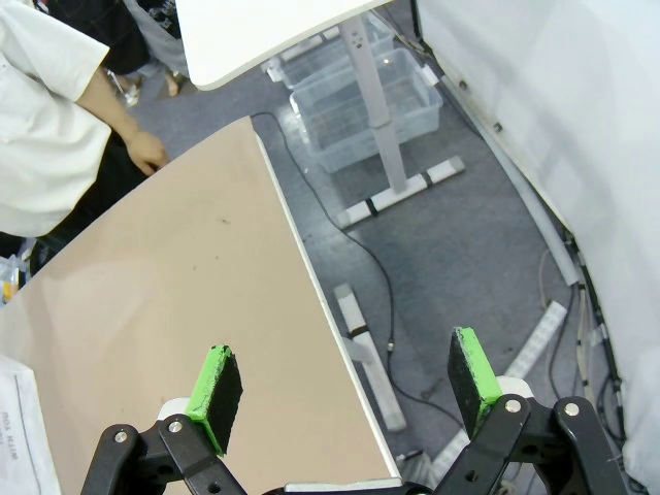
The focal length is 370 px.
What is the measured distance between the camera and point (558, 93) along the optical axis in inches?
30.56

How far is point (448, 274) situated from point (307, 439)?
1.000 meters

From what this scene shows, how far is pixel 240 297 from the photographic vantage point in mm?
392

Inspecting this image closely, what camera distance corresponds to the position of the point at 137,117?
2.028m

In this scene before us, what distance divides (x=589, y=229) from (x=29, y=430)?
1.427 meters

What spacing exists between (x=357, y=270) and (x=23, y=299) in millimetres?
1037

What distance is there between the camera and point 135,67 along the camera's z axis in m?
1.495

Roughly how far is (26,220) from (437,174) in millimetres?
1295

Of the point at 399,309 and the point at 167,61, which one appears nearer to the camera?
the point at 399,309

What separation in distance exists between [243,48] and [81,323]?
50.2cm

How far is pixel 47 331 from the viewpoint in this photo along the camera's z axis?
0.490 metres

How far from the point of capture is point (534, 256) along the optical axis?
114.6 centimetres

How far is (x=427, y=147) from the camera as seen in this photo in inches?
54.61

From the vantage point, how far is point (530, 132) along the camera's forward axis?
1.030 metres

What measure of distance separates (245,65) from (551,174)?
972mm

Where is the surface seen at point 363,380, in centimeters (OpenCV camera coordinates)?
(10.8, 41.2, 118.4)

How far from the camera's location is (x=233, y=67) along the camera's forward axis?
527 mm

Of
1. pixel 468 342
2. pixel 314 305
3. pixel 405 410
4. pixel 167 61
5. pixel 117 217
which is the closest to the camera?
pixel 468 342

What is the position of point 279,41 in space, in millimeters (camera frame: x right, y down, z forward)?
(-80, -337, 519)

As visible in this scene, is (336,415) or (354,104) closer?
(336,415)

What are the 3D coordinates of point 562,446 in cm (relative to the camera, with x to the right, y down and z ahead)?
(6.1, 5.0, 7.6)

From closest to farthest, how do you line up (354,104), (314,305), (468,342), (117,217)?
(468,342), (314,305), (117,217), (354,104)

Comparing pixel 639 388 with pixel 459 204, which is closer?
pixel 639 388
